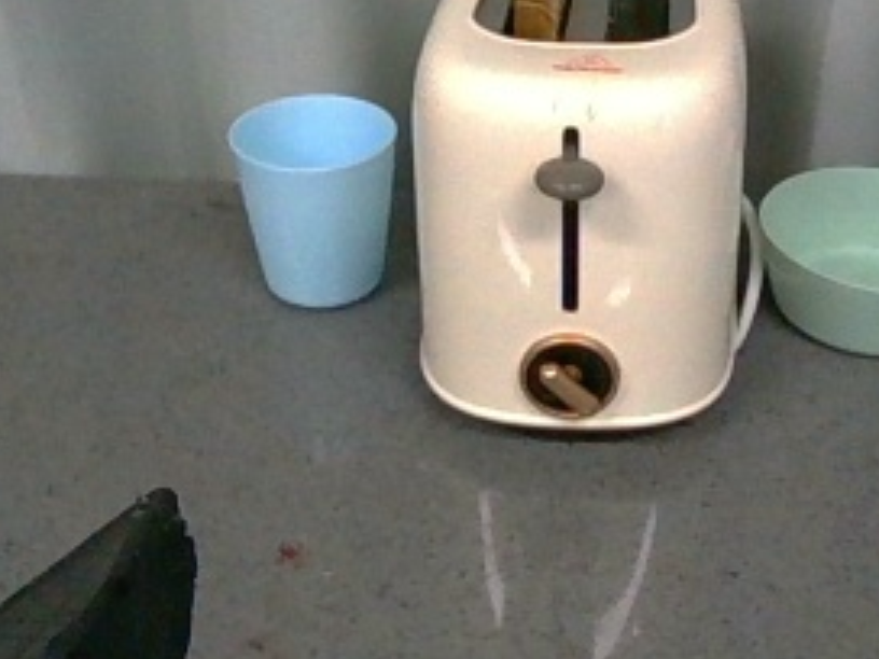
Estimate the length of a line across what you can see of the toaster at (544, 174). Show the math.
Physical size ≈ 12.4 cm
Endpoints: (414, 179), (741, 167)
Apparent size = √((741 − 414)² + (179 − 167)²) = 327 px
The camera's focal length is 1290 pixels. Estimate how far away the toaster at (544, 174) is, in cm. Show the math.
Depth = focal length × physical size / apparent size = 1290 × 12.4 / 327 = 48.9 cm
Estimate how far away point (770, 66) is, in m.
0.709
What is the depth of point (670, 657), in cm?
45.1
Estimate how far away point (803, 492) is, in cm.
52.9
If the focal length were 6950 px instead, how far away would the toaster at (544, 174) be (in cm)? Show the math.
Depth = focal length × physical size / apparent size = 6950 × 12.4 / 327 = 263.5 cm
